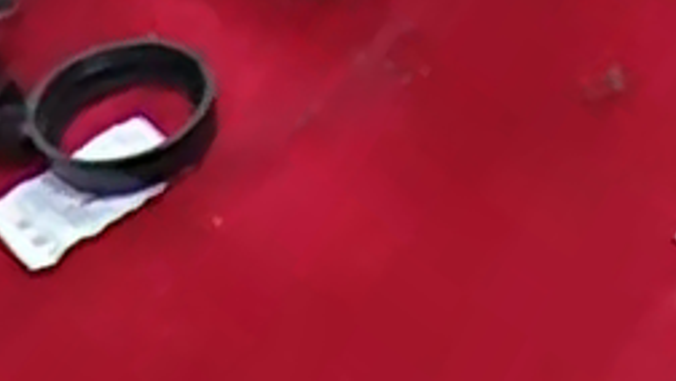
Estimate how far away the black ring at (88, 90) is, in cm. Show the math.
Opposite edges: (24, 119), (218, 118)
True span ≈ 7.3 cm
Span in pixels = √((218 − 24)² + (119 − 118)²) = 194 px
Focal length ≈ 1600 px
Depth = focal length × true span ÷ span in pixels = 1600 × 7.3 ÷ 194 = 60.2 cm
